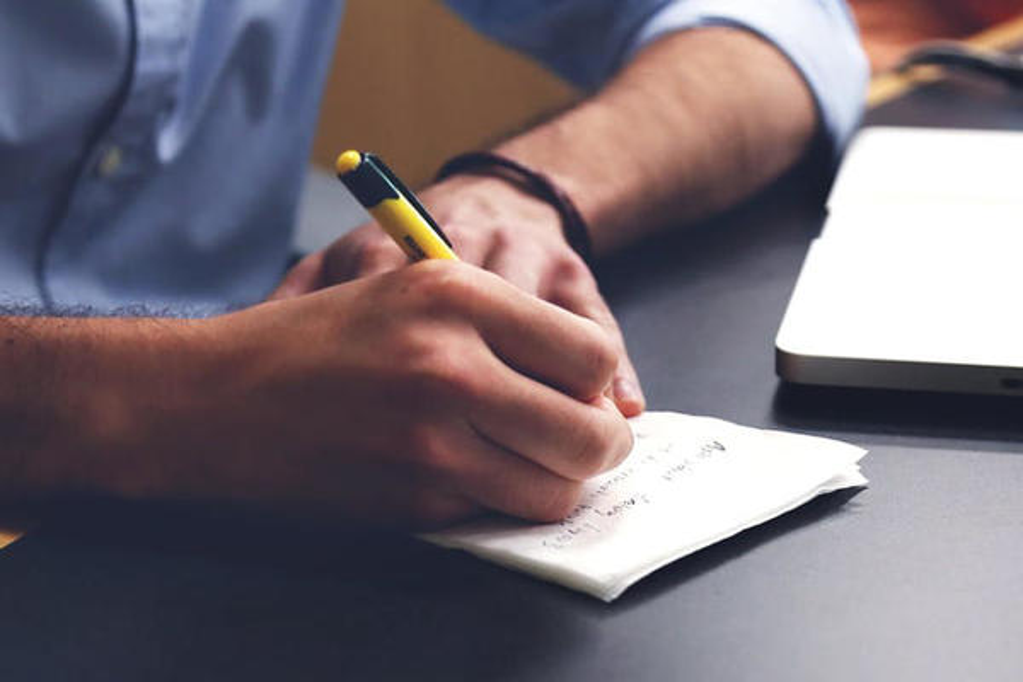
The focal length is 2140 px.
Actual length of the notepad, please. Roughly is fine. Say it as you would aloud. One hundred twenty-eight millimetres
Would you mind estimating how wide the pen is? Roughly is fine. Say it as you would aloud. Thirteen millimetres
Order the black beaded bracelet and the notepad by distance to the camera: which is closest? The notepad
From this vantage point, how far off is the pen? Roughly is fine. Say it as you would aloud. Six hundred twenty-five millimetres
